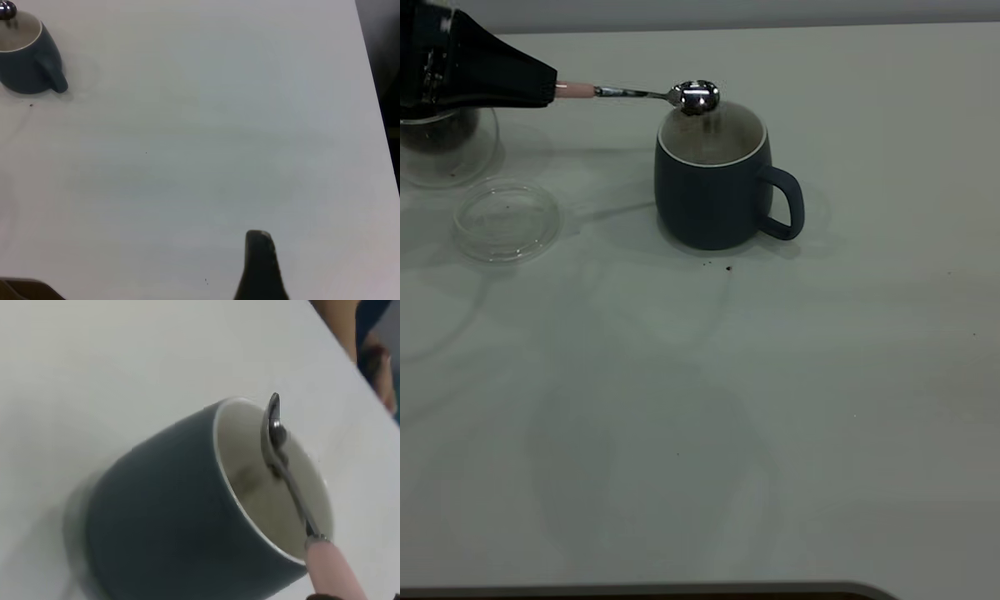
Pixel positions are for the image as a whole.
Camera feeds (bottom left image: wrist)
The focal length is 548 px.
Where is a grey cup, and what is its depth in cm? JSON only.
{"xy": [174, 541], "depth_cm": 21.8}
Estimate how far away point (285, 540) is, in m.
0.237
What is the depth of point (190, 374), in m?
0.406
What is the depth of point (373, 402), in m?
0.701
